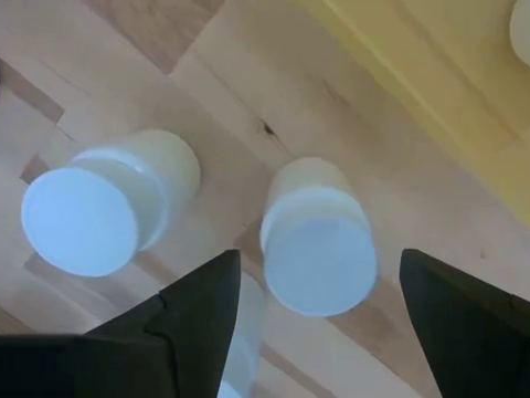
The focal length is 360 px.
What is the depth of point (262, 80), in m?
0.158
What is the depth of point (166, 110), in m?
0.163
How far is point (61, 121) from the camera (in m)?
0.165
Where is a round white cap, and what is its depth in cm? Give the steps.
Position in the image: (78, 217)
Opposite edges: (26, 194), (137, 250)
Size in pixels = sqrt((137 - 26)**2 + (250 - 194)**2) = 124 px
Actual size ~ 3.5 cm
Depth = focal length * actual size / size in pixels = 360 * 3.5 / 124 = 10.2 cm
